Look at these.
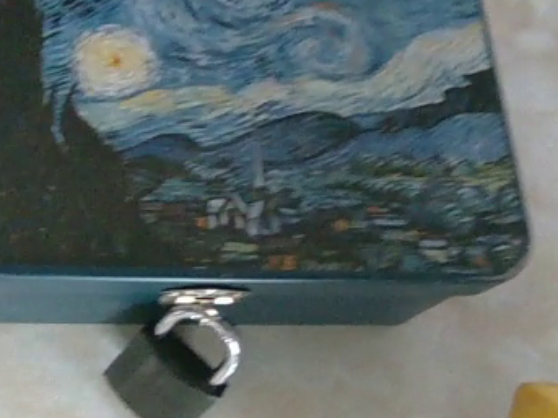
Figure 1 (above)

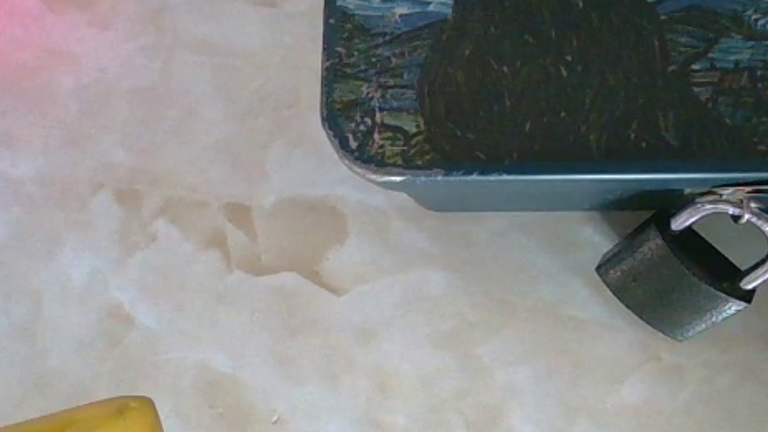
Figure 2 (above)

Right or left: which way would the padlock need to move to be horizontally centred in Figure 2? left
